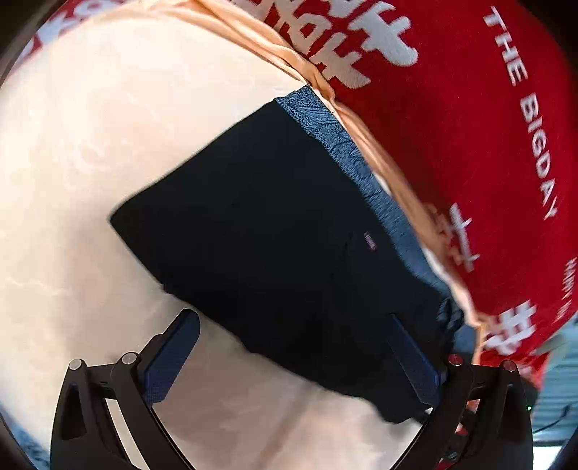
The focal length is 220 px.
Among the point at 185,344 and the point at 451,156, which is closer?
the point at 185,344

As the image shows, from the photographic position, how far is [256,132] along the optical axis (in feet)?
0.495

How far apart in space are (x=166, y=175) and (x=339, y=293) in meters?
0.160

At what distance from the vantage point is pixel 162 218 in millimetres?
120

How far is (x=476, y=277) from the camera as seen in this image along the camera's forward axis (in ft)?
1.034

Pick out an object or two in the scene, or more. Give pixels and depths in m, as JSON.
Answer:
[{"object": "pants", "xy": [259, 231], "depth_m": 0.149}]

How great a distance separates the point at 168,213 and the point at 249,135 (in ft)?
0.265

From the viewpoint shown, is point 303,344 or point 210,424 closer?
point 210,424

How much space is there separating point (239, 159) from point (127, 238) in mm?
90

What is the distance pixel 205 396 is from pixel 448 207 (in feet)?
1.092

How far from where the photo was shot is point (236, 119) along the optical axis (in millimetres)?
161

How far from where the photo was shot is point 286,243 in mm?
158

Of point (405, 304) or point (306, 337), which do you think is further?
point (405, 304)

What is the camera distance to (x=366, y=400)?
0.207 metres

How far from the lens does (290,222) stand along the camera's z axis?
0.161 meters

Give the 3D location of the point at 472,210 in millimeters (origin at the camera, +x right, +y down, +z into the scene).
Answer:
(249, -49, 227)

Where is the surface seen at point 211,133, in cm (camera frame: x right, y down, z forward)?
(-6.0, -8.6, 14.8)

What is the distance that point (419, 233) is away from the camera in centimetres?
31.1
